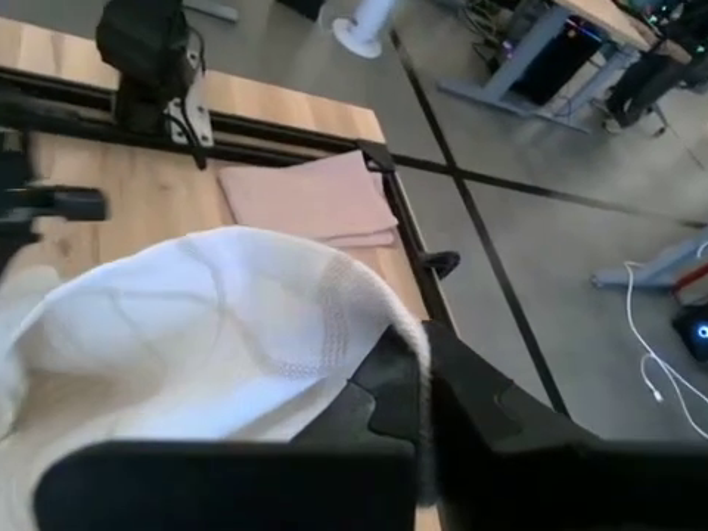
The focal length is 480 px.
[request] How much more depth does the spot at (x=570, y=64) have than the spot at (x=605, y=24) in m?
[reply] 0.67m behind.
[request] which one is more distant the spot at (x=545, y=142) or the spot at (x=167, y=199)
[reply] That would be the spot at (x=545, y=142).
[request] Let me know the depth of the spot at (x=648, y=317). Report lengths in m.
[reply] Around 2.43m.
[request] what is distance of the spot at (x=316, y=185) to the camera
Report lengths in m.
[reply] The depth is 0.70m.
